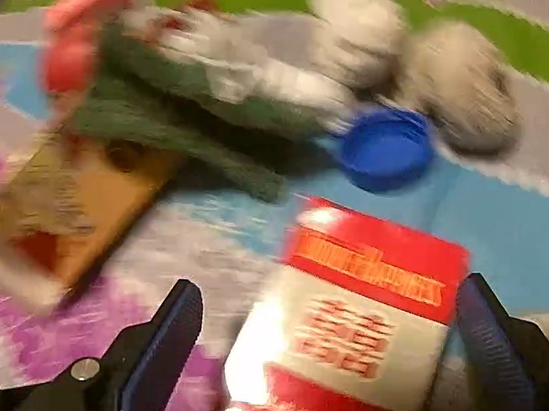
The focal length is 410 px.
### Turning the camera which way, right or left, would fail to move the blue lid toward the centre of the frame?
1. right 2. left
2

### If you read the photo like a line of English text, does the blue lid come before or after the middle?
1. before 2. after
2

